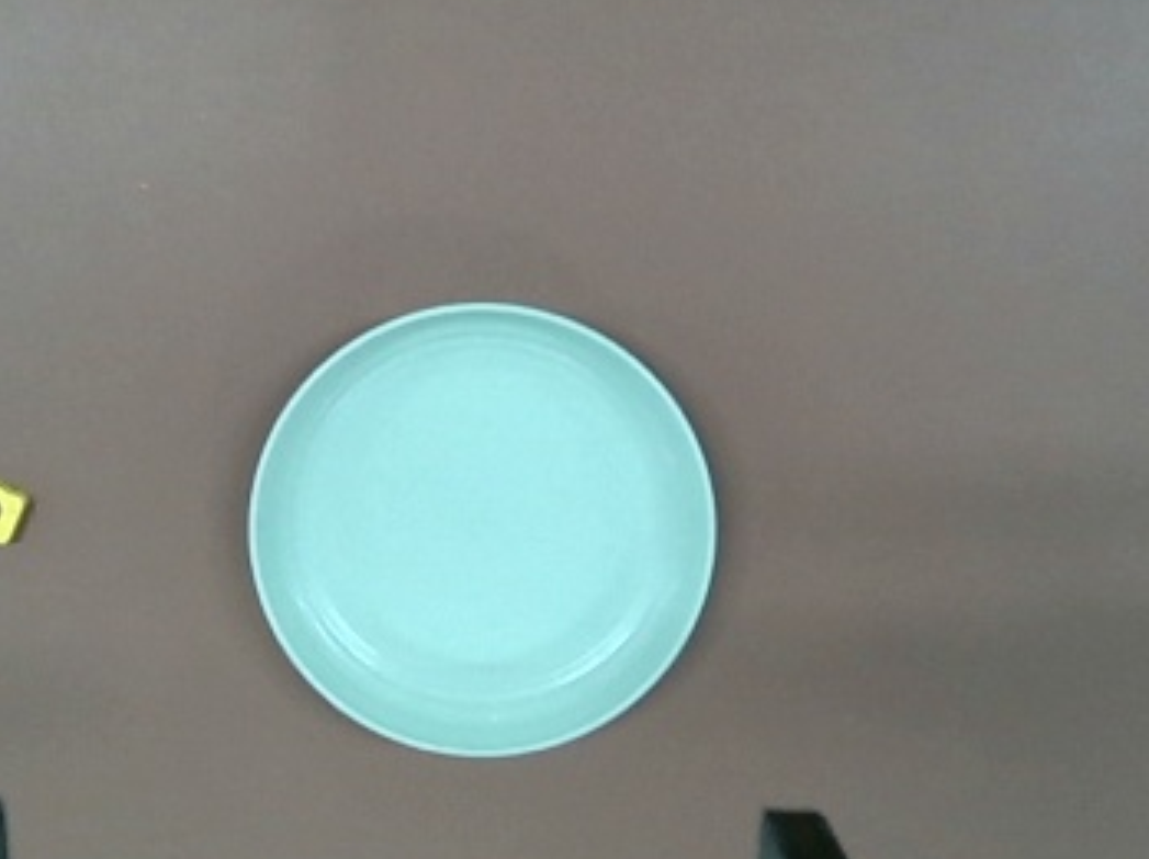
From this photo, how wide is the green plate? Use cm. Format: JSON -> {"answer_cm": 19.7}
